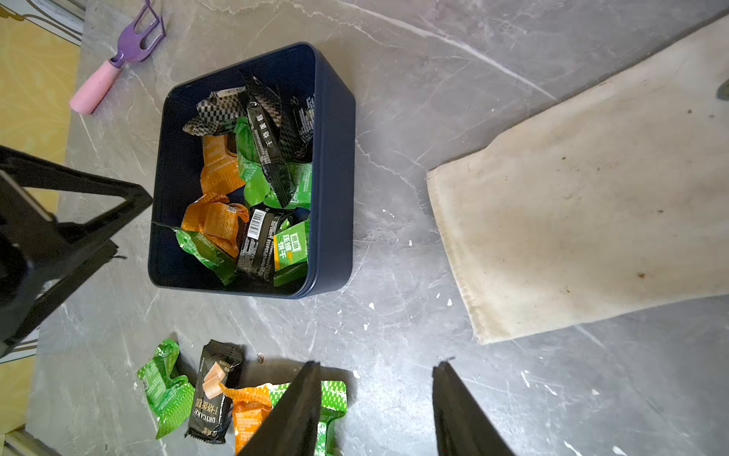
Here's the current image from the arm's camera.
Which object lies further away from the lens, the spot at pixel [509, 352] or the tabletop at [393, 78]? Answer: the tabletop at [393, 78]
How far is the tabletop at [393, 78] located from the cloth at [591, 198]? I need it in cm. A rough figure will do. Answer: 18 cm
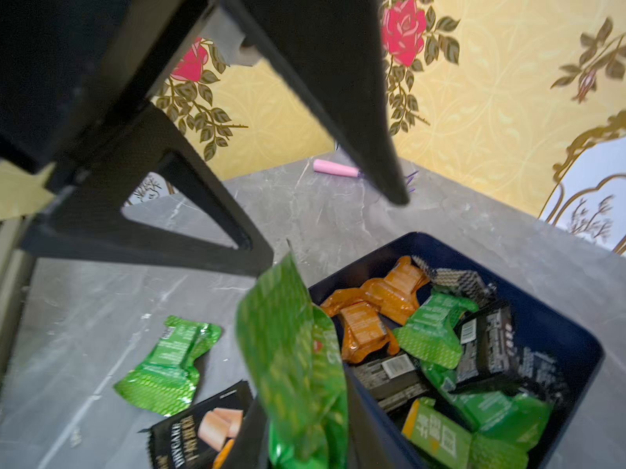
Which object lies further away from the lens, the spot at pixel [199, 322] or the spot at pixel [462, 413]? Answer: the spot at pixel [199, 322]
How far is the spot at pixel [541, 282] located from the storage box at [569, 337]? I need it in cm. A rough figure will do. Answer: 16 cm
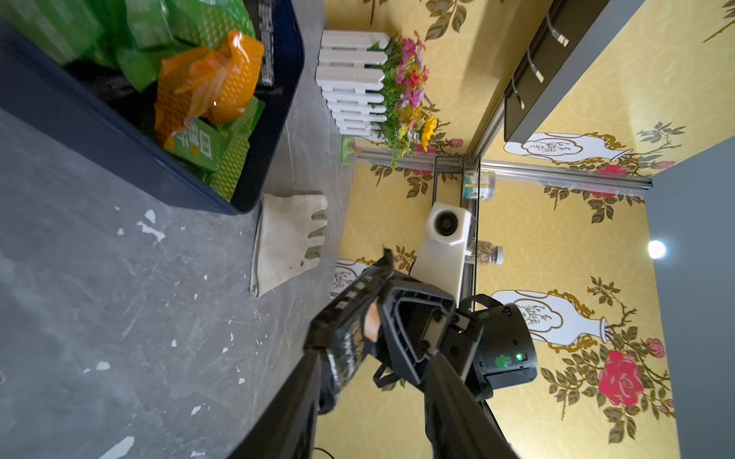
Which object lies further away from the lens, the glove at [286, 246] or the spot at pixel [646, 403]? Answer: the spot at pixel [646, 403]
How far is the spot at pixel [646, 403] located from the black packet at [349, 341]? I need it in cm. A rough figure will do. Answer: 100 cm
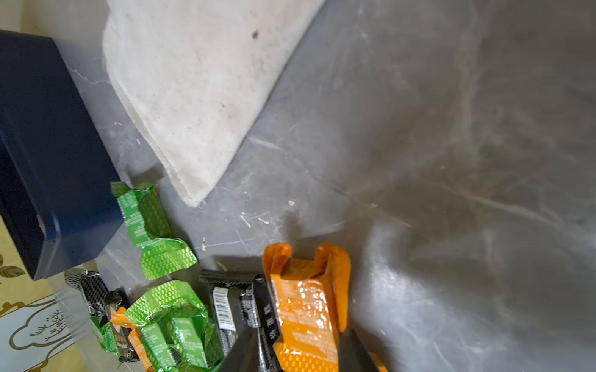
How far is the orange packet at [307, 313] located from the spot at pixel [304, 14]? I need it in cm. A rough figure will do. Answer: 12 cm
